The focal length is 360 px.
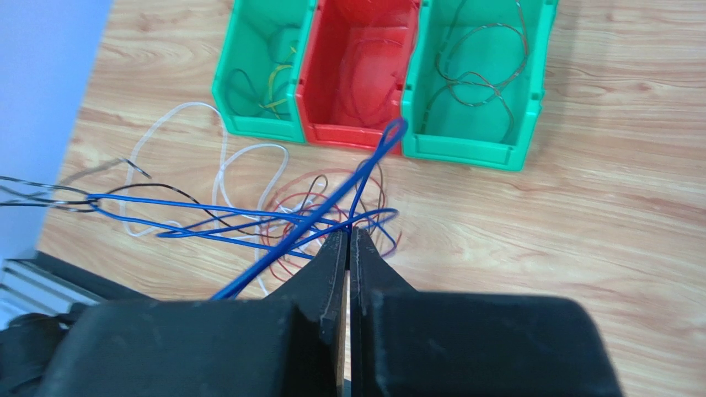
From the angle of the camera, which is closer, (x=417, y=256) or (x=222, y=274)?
(x=417, y=256)

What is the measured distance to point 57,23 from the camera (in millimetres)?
630

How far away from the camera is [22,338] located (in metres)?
0.40

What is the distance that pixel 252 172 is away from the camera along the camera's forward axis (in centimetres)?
49.1

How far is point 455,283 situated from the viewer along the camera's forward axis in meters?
0.38

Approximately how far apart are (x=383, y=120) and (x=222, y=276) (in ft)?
0.97

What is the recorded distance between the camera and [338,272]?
96 mm

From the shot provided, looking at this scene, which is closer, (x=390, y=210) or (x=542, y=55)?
(x=542, y=55)

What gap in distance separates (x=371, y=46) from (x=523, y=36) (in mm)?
177

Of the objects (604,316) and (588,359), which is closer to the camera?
(588,359)

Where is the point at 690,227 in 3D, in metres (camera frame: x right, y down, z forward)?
(0.306, 0.028, 0.315)

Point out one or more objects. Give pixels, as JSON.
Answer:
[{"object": "glossy blue cable", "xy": [373, 161]}]

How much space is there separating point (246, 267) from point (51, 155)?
48.8 cm

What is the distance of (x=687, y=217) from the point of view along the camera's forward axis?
31.7 centimetres

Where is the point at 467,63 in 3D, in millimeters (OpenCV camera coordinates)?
(137, -154, 407)

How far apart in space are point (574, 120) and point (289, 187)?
0.33 m

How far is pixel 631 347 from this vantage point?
0.32 metres

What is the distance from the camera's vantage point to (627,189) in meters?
0.34
